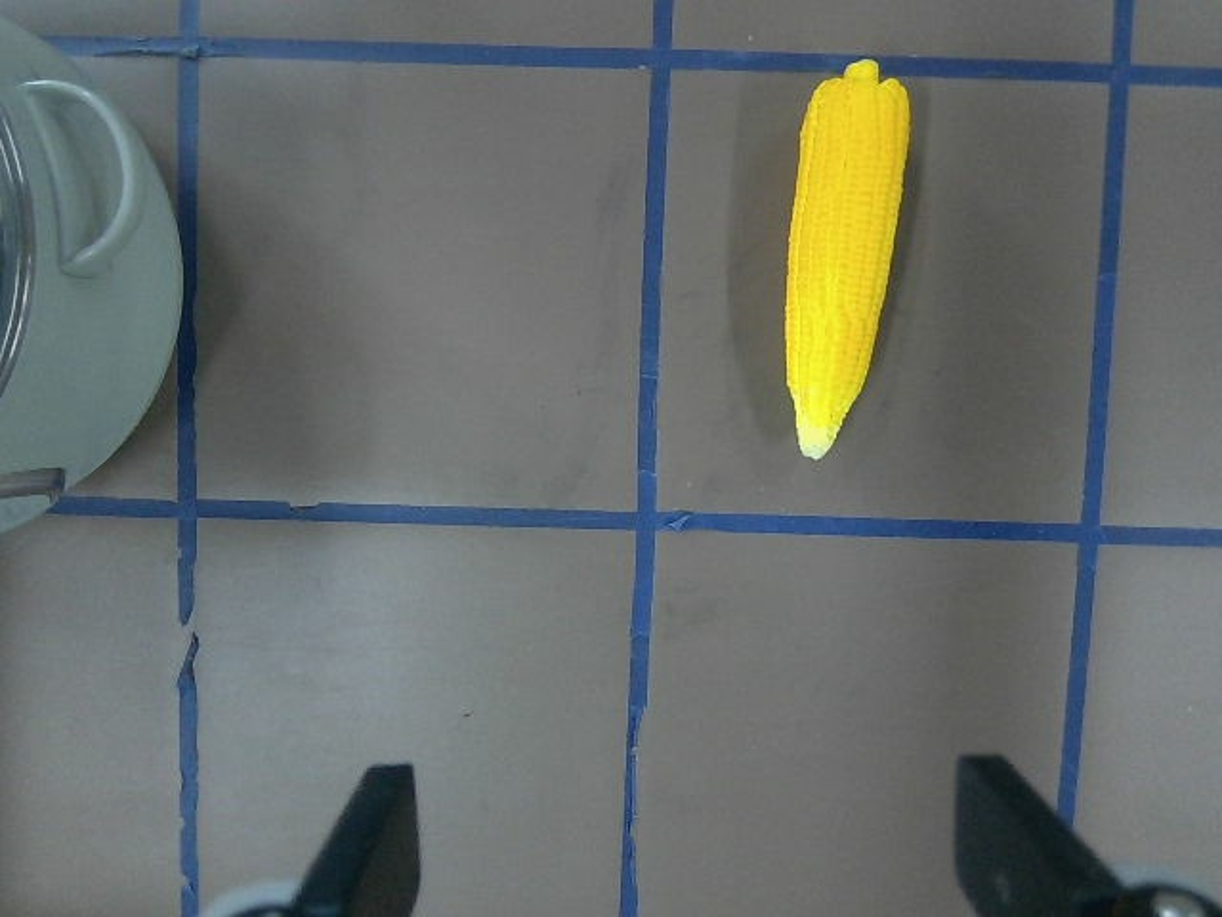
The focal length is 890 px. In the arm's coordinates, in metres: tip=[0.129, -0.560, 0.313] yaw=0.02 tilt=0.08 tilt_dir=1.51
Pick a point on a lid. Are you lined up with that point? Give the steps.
Lid: at (14, 190)
Where the gripper would land: (640, 559)
Offset right in the picture ~ -0.226 m
Offset up in the picture ~ 0.159 m
Picture right, in the arm's axes = (cos(yaw), sin(yaw)) = (cos(0.02), sin(0.02)) = (1.000, 0.020)
Picture up, in the arm's axes = (-sin(yaw), cos(yaw)) = (-0.020, 1.000)
Move = offset right * picture right + offset up * picture up = -0.226 * (1.000, 0.020) + 0.159 * (-0.020, 1.000) = (-0.229, 0.154) m
New position = tip + move = (0.129, -0.560) + (-0.229, 0.154) = (-0.100, -0.406) m
Length of the move = sqrt((-0.229)**2 + 0.154**2) = 0.276 m
Lined up (within 0.02 m)? 0.276 >= 0.02, so no
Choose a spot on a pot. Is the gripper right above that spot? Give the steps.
Pot: at (90, 256)
Where the gripper would land: (640, 559)
Offset right in the picture ~ -0.209 m
Offset up in the picture ~ 0.138 m
Picture right, in the arm's axes = (cos(yaw), sin(yaw)) = (cos(0.02), sin(0.02)) = (1.000, 0.020)
Picture up, in the arm's axes = (-sin(yaw), cos(yaw)) = (-0.020, 1.000)
Move = offset right * picture right + offset up * picture up = -0.209 * (1.000, 0.020) + 0.138 * (-0.020, 1.000) = (-0.212, 0.134) m
New position = tip + move = (0.129, -0.560) + (-0.212, 0.134) = (-0.083, -0.426) m
Length of the move = sqrt((-0.212)**2 + 0.134**2) = 0.251 m
Lined up (within 0.02 m)? 0.251 >= 0.02, so no
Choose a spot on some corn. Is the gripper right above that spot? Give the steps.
Corn: at (854, 128)
Where the gripper would land: (640, 559)
Offset right in the picture ~ 0.103 m
Offset up in the picture ~ 0.202 m
Picture right, in the arm's axes = (cos(yaw), sin(yaw)) = (cos(0.02), sin(0.02)) = (1.000, 0.020)
Picture up, in the arm's axes = (-sin(yaw), cos(yaw)) = (-0.020, 1.000)
Move = offset right * picture right + offset up * picture up = 0.103 * (1.000, 0.020) + 0.202 * (-0.020, 1.000) = (0.099, 0.204) m
New position = tip + move = (0.129, -0.560) + (0.099, 0.204) = (0.228, -0.356) m
Length of the move = sqrt(0.099**2 + 0.204**2) = 0.227 m
Lined up (within 0.02 m)? 0.227 >= 0.02, so no
